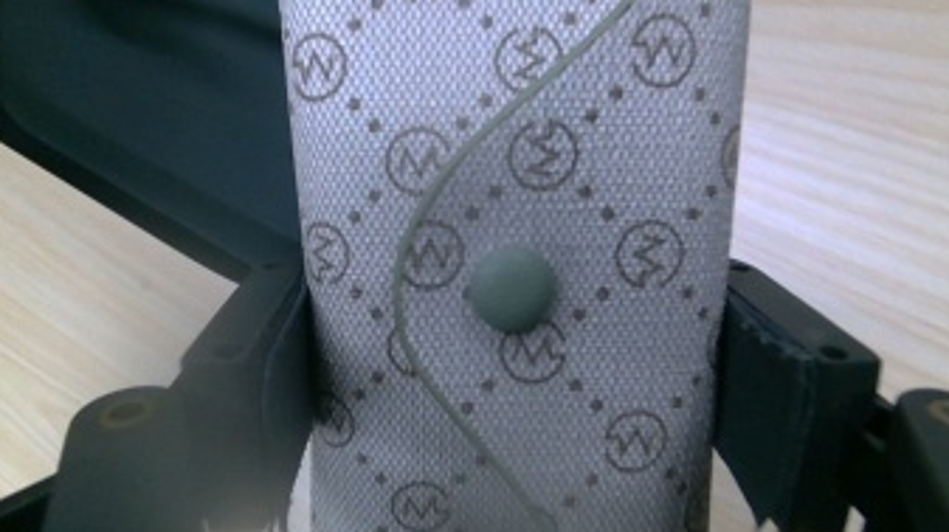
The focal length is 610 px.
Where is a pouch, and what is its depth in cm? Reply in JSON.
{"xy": [525, 266], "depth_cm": 7.4}
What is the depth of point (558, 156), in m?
0.072
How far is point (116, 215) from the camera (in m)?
0.280
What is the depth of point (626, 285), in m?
0.075
